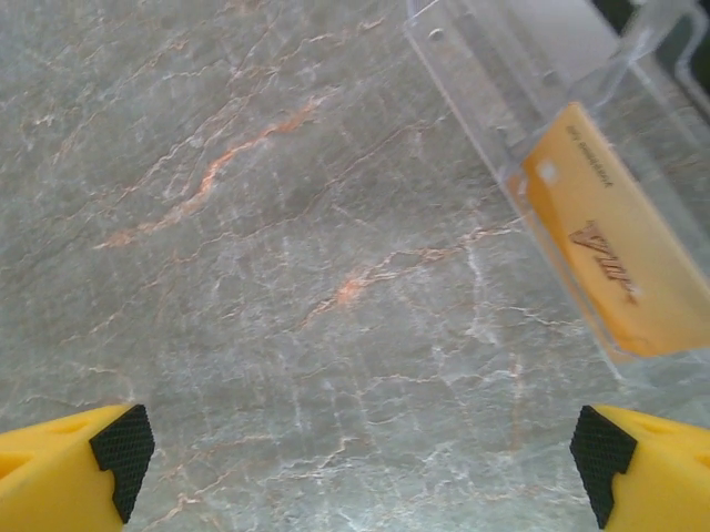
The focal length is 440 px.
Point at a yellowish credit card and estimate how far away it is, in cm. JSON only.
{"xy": [647, 288], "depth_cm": 14.1}
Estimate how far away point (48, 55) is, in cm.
32.8
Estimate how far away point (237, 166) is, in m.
0.251
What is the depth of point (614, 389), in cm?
17.1
